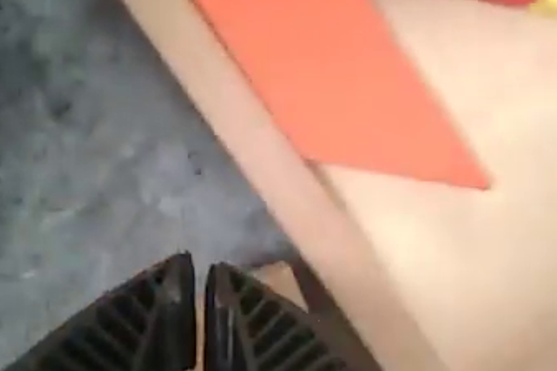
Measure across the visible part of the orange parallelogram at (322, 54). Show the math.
Physical span ≈ 2.6 cm
Edges: (260, 97), (381, 15)
Span in pixels = sqrt((381 - 260)^2 + (97 - 15)^2) = 146 px
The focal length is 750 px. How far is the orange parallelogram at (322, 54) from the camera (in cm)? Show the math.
Distance = focal length * physical span / span in pixels = 750 * 2.6 / 146 = 13.4 cm
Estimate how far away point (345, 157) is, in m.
0.134
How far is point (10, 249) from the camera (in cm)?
13.2
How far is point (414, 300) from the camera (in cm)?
13.7
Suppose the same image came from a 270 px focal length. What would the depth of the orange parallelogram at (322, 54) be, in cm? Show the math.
Distance = focal length * physical span / span in pixels = 270 * 2.6 / 146 = 4.8 cm
